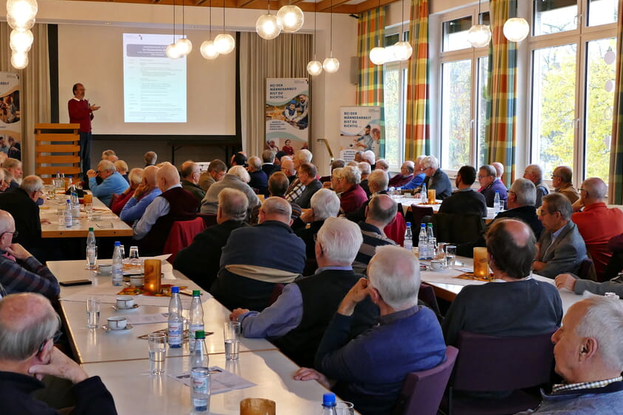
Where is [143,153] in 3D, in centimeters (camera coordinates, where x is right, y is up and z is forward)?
(-362, 116, 1721)

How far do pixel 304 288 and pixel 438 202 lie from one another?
6734mm

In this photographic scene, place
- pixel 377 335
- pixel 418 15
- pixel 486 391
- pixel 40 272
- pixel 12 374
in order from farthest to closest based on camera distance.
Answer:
pixel 418 15, pixel 40 272, pixel 486 391, pixel 377 335, pixel 12 374

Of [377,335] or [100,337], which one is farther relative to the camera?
[100,337]

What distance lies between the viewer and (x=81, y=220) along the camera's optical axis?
7873mm

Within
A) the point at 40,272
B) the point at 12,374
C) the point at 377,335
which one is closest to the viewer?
the point at 12,374

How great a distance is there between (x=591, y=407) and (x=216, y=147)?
613 inches

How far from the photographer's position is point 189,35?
55.0 feet

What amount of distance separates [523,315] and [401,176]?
8629 mm

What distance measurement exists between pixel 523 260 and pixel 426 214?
225 inches

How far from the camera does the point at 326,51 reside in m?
16.5

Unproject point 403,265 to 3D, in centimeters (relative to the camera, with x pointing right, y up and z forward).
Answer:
(34, -21, 292)

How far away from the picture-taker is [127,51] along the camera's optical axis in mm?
16423

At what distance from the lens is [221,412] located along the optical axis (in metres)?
2.60

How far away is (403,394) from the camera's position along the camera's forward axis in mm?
2796

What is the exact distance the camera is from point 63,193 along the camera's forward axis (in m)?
11.0

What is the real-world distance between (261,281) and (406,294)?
1.75 m

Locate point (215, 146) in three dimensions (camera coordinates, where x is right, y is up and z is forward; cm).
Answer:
(-208, 133, 1734)

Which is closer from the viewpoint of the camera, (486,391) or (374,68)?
(486,391)

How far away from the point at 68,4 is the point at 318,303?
12963 mm

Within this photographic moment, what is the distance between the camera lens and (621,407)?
86.3 inches

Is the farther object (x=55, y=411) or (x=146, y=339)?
(x=146, y=339)

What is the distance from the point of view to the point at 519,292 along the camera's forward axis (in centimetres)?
354
